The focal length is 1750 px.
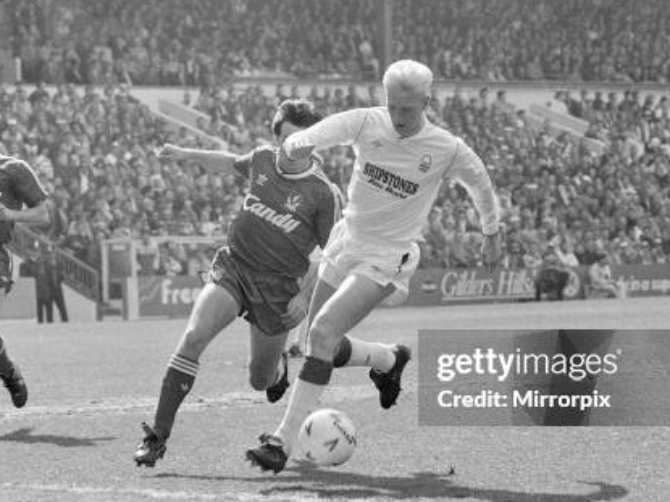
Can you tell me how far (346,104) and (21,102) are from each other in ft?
30.4

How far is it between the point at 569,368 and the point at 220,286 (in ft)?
24.1

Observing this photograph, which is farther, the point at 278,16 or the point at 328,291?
the point at 278,16

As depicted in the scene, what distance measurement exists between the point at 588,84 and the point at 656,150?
3.69m

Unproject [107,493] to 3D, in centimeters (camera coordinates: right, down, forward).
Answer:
(-113, 120, 865)

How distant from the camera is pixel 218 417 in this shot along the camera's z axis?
12791mm

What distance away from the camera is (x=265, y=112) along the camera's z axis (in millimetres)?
41029

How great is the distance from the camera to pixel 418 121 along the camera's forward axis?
31.4 ft

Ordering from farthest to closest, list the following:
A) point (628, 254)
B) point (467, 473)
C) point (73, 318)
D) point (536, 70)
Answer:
1. point (536, 70)
2. point (628, 254)
3. point (73, 318)
4. point (467, 473)

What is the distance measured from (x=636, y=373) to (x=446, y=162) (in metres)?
6.66

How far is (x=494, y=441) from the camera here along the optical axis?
11.0 metres

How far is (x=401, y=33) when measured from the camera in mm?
48661

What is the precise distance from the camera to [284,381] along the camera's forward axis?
490 inches

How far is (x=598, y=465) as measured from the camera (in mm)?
9642

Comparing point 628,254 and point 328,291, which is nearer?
point 328,291

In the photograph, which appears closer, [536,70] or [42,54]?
[42,54]

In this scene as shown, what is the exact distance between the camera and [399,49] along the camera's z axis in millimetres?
48250

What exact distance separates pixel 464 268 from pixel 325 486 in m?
30.1

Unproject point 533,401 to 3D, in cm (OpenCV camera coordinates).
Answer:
(149, 113, 1312)

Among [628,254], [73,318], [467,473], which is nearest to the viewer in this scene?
[467,473]

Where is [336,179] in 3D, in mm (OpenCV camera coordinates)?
(36, -1582, 38924)

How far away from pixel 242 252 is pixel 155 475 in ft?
5.03

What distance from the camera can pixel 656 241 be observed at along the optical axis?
139 feet
